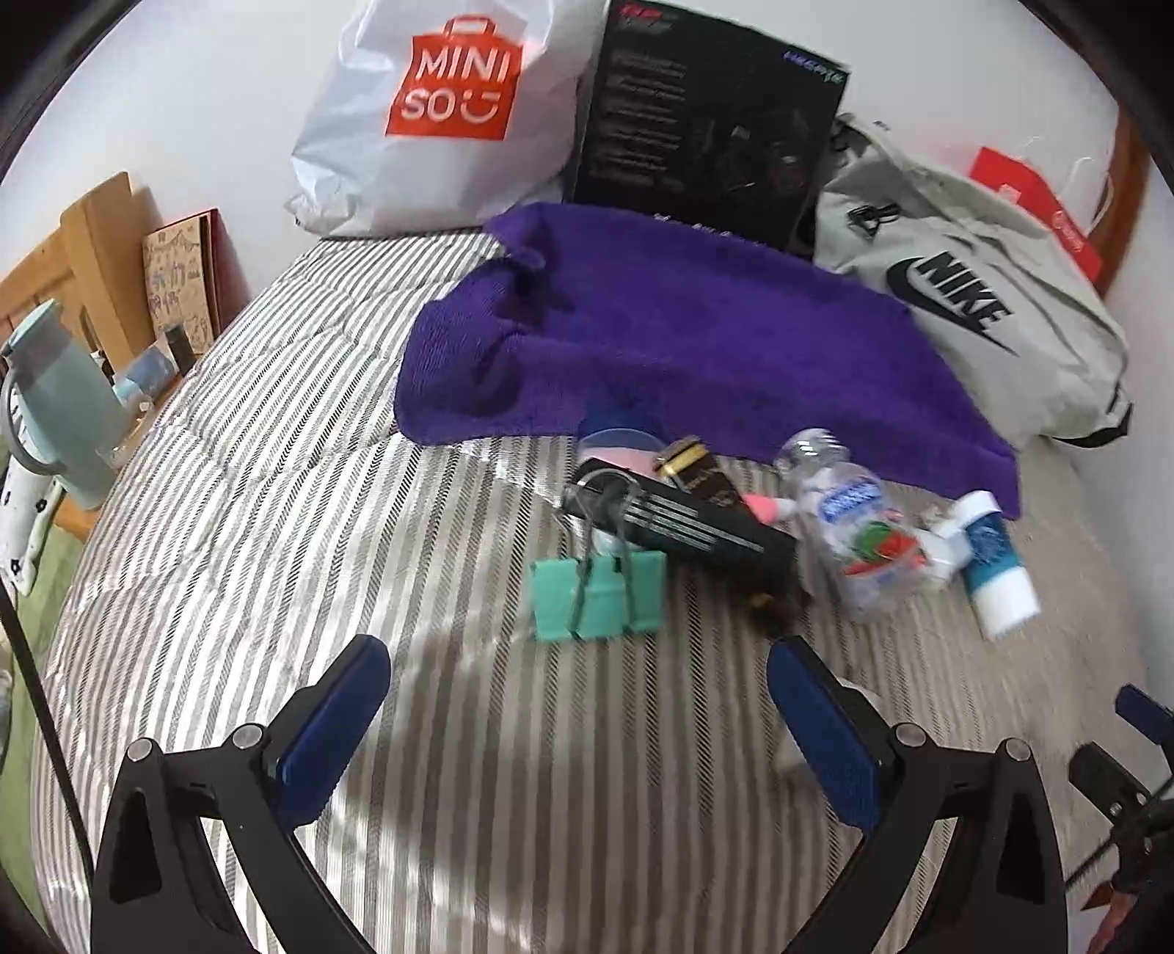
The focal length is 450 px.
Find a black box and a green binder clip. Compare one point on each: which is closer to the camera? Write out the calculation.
Black box: pixel (723, 160), depth ~ 28.6 cm
Green binder clip: pixel (596, 594), depth ~ 13.6 cm
Comparison: 13.6 < 28.6
Answer: green binder clip
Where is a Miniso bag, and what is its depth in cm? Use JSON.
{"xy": [417, 153], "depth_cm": 23.2}
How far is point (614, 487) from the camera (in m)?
0.14
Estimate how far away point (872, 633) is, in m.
0.15
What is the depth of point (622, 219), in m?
0.29
